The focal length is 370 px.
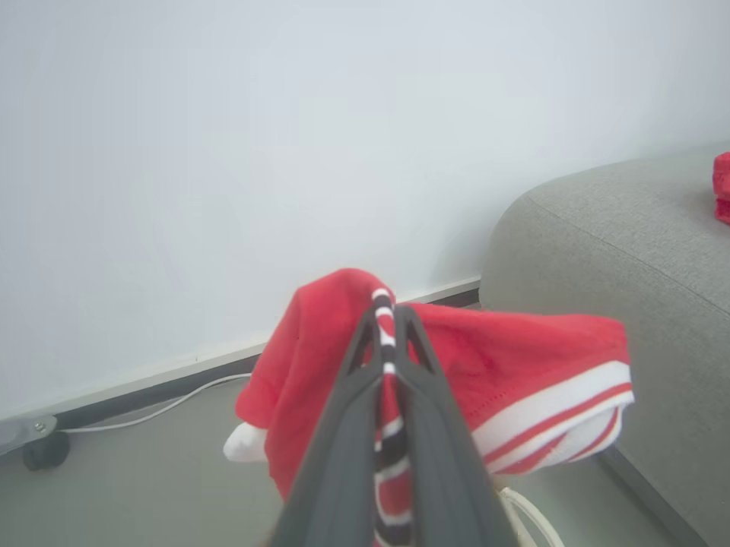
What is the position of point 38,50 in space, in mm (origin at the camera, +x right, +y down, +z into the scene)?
(-342, -234, 403)

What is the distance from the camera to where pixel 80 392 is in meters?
0.643

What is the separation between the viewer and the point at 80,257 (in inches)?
20.88

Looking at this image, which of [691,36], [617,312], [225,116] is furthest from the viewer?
[691,36]

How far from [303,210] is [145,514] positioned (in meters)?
0.504

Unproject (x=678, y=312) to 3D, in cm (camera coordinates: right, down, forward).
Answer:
(31.2, 3.8, 33.6)

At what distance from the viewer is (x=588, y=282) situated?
0.427m

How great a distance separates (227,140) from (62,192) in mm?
210

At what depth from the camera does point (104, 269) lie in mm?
550

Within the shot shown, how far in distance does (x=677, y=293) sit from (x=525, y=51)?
1.442ft

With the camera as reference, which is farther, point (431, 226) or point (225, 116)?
point (431, 226)

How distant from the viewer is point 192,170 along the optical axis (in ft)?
1.698

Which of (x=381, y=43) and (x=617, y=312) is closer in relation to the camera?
(x=617, y=312)

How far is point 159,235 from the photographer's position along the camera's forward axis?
1.803 feet

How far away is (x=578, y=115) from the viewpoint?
0.670 metres

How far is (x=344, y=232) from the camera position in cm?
64.8

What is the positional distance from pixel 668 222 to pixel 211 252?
616 millimetres

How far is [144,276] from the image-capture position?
0.576m

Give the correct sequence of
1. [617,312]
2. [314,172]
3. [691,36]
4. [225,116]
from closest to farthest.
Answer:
[617,312] < [225,116] < [314,172] < [691,36]

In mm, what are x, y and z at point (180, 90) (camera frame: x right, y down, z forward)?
(-219, -220, 465)

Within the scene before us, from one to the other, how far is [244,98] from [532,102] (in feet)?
1.534

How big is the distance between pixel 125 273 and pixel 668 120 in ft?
3.560

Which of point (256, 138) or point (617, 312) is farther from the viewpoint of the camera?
point (256, 138)
